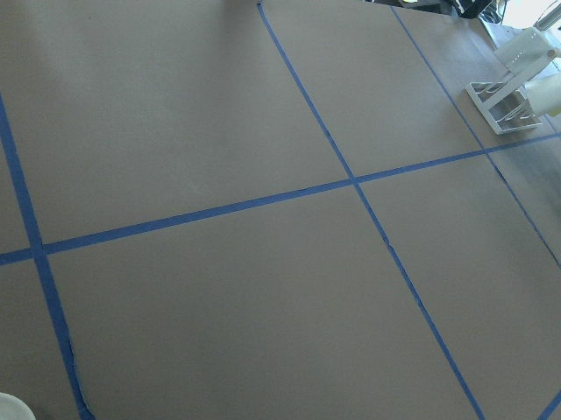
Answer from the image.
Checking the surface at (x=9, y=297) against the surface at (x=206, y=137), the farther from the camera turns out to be the surface at (x=206, y=137).
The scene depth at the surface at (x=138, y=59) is 20 inches.
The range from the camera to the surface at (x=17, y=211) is 14 inches.
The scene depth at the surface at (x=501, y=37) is 47 inches.
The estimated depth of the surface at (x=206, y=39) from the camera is 23 inches.
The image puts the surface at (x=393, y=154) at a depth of 26 inches.
